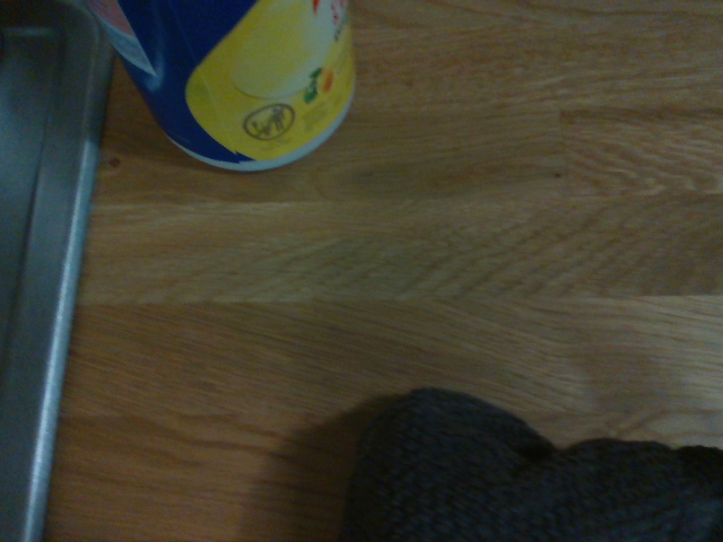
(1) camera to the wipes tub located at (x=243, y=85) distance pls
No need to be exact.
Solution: About 10 inches.
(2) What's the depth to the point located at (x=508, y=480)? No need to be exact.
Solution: The point located at (x=508, y=480) sits about 8 inches away.
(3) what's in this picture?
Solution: a wooden surface with a blue and yellow container at the top, the edge of a metal tray on the left, and something dark and knitted at the bottom right.
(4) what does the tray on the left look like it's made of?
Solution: grey metal
